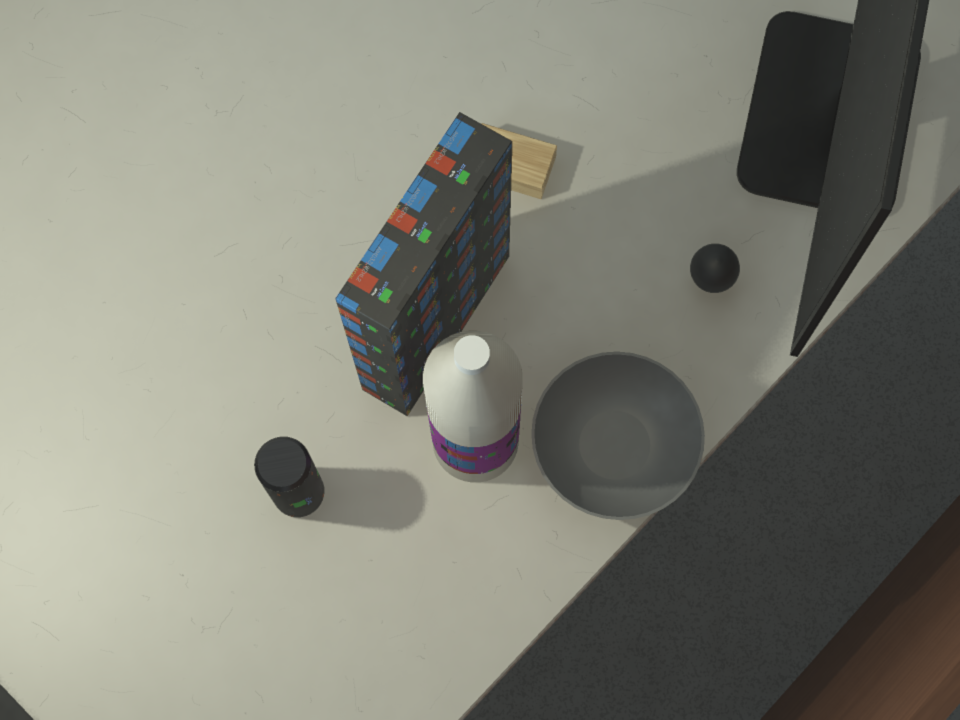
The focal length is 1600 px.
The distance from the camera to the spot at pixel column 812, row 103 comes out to 172 centimetres.
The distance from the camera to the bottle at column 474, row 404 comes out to 138 centimetres.
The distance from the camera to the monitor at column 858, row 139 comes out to 140 centimetres.
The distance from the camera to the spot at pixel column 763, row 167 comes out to 170 centimetres.
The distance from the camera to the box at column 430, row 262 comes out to 137 centimetres.
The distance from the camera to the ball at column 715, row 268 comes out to 163 centimetres.
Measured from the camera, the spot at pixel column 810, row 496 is 238 centimetres away.
